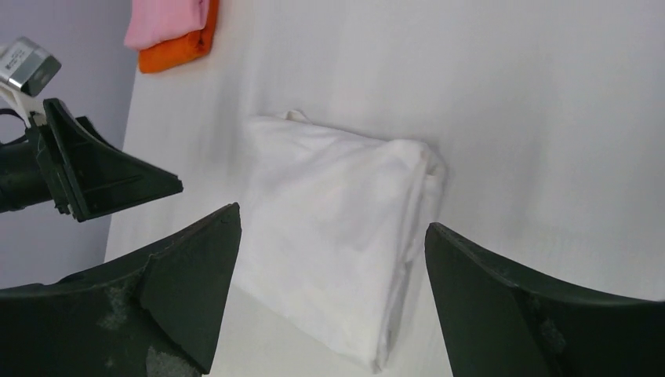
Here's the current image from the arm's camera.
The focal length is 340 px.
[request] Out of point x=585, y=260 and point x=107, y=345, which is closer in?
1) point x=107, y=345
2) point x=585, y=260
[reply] 1
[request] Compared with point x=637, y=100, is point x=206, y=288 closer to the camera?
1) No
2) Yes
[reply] 2
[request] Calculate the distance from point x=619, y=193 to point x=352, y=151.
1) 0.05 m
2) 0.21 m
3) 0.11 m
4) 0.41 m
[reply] 2
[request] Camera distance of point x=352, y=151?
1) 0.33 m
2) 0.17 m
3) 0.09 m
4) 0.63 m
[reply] 1
